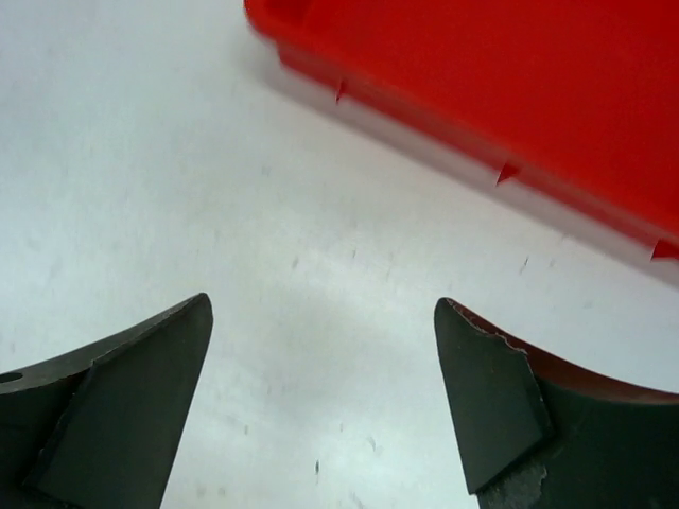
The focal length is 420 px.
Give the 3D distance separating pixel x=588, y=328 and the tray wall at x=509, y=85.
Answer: I get 8.3 inches.
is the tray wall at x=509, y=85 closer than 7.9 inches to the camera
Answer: no
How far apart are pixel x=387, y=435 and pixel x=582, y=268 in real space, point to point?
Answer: Just about 8.3 inches.
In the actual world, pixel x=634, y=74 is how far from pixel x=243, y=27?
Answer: 13.1 inches
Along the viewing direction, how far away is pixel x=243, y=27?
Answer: About 13.3 inches.
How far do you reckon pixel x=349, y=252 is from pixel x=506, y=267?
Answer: approx 5.1 inches
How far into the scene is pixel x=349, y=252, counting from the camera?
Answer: Depth: 13.0 inches.
